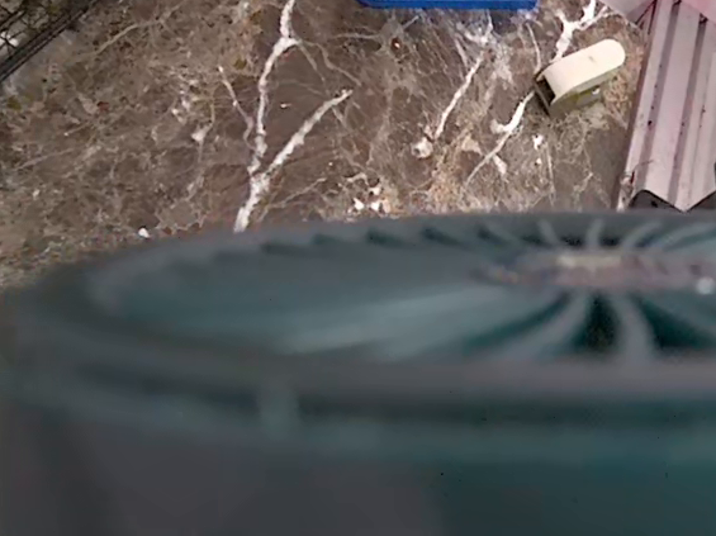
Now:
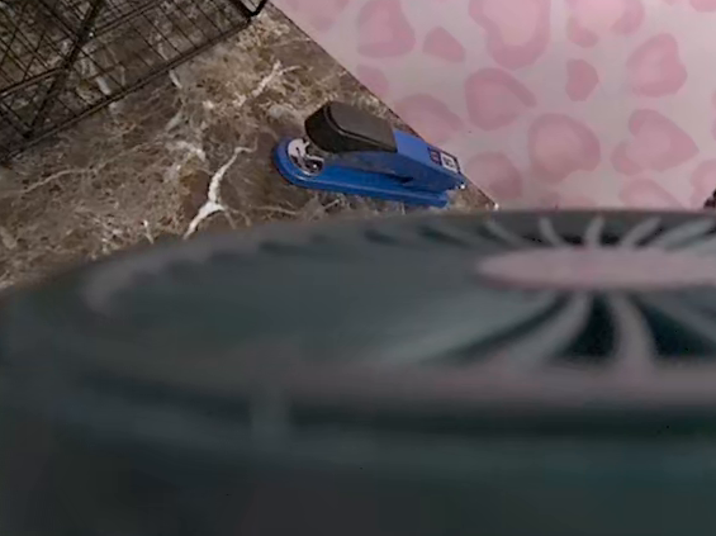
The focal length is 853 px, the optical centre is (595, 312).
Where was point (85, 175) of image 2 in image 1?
[153, 27]
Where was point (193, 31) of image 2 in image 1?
out of view
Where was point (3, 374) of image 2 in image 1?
on the gripper
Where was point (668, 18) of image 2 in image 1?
out of view
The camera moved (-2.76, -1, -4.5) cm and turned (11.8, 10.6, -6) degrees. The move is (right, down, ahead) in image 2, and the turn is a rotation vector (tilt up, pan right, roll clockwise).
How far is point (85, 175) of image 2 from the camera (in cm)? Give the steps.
Same point in image 1: (153, 27)
Lens distortion: small, but non-square pixels can throw off triangulation
Estimated depth: about 50.8 cm
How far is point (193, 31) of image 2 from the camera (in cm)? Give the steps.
Same point in image 1: out of view, so can't triangulate
Estimated depth: about 61.4 cm
